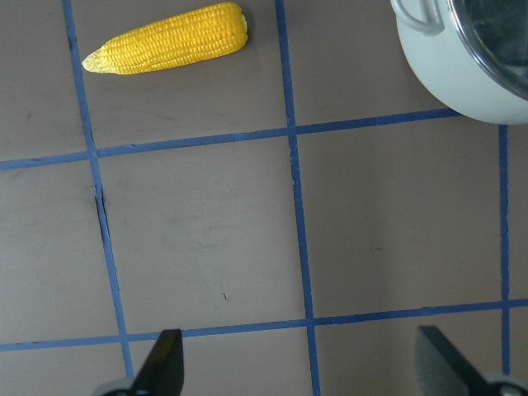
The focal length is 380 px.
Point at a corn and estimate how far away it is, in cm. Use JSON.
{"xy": [169, 42], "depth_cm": 39.4}
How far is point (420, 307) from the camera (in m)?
0.471
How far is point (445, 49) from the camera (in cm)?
31.2
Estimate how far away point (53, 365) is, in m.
0.504
